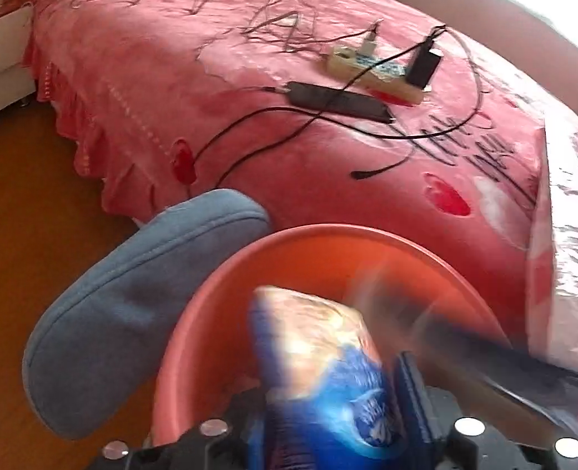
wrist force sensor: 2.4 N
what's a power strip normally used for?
powering several devices from one outlet
Give me the depth of the power strip seen at (374,73). Answer in cm.
47.7cm
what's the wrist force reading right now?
2.4 N
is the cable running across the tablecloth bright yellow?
No, the cable is black.
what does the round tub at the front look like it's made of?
It looks like it's made of plastic.
